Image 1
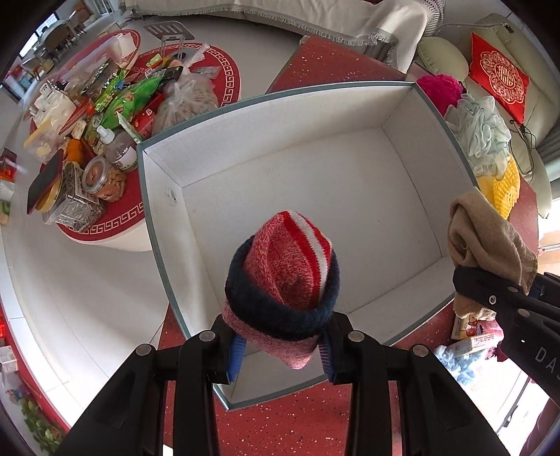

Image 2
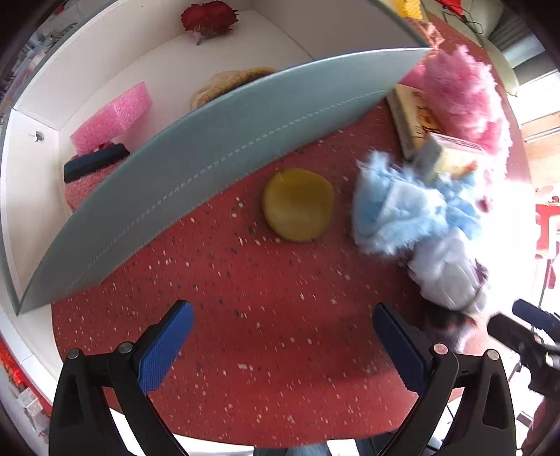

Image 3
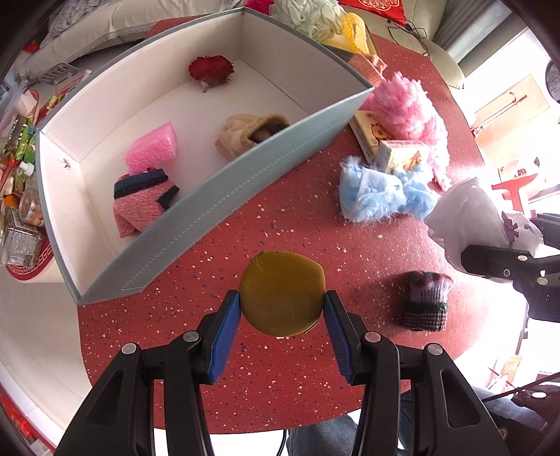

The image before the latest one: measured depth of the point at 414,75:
13.8 centimetres
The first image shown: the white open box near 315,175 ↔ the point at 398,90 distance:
14.5 centimetres
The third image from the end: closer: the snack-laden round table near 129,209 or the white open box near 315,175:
The white open box
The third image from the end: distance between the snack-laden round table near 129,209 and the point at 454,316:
67.1 centimetres
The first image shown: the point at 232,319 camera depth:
7.7 centimetres
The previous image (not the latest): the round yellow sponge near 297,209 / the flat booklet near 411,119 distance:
13.2 centimetres
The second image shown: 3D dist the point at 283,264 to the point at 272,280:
1.4 centimetres
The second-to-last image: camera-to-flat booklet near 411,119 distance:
14.1 centimetres
